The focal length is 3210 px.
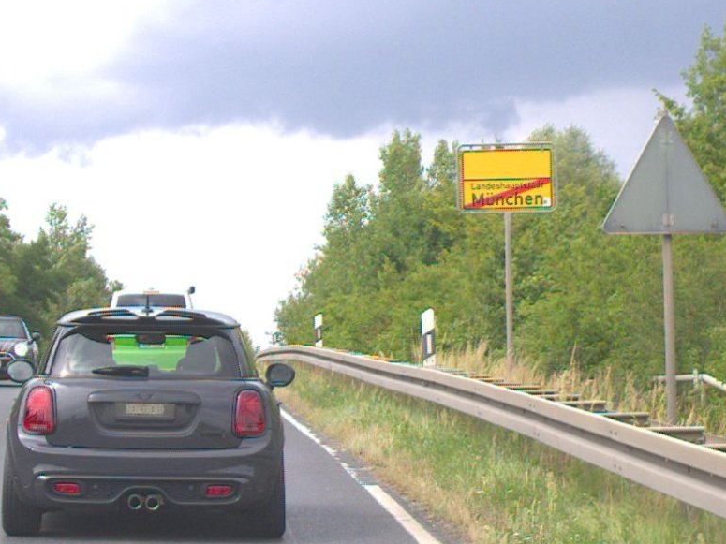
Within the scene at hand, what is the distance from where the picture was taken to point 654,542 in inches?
659

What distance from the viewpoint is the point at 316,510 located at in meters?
22.1

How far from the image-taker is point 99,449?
1875cm

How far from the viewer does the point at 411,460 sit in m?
27.4

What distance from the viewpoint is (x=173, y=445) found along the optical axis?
1878 centimetres

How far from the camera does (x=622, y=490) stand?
2092cm

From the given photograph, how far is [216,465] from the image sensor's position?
18713mm
